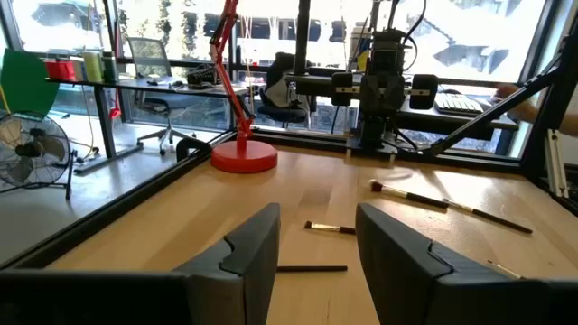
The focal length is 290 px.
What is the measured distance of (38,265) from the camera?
1.030 feet

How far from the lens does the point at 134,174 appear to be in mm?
2486

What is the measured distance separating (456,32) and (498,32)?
388mm

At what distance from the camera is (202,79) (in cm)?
207.4

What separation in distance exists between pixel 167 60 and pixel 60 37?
1.283 m

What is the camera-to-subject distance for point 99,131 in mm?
3057

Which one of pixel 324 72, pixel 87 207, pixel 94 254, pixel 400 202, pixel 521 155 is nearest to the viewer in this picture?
pixel 94 254

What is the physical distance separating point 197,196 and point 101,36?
368.9 centimetres

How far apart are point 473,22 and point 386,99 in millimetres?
3023

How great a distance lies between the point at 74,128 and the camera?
120.49 inches

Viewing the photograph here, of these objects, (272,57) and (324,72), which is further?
(272,57)

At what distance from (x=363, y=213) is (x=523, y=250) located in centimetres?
43.0

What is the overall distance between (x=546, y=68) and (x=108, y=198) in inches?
94.96

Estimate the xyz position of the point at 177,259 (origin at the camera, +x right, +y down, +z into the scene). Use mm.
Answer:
(-135, 111, 343)

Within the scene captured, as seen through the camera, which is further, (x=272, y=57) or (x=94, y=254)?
(x=272, y=57)

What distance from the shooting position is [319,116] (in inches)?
132.55

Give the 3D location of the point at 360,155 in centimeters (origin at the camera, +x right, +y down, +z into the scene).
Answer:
(17.4, -2.5, 74.0)

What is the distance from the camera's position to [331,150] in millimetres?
765

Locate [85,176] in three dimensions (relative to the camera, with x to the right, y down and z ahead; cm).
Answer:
(-170.5, 9.1, 239.2)

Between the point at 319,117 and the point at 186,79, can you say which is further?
the point at 319,117

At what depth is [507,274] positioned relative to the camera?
34.7 cm

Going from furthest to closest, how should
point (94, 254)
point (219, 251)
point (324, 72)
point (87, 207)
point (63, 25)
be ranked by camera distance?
point (63, 25) → point (87, 207) → point (324, 72) → point (94, 254) → point (219, 251)

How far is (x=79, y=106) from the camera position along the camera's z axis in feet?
10.652
